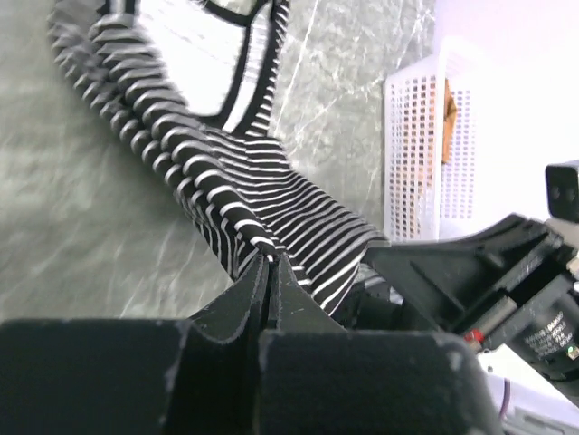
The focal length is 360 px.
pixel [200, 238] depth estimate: 32 cm
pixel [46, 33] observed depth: 22 cm
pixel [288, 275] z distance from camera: 11 cm
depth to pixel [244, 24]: 33 cm
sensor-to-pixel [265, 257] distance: 14 cm
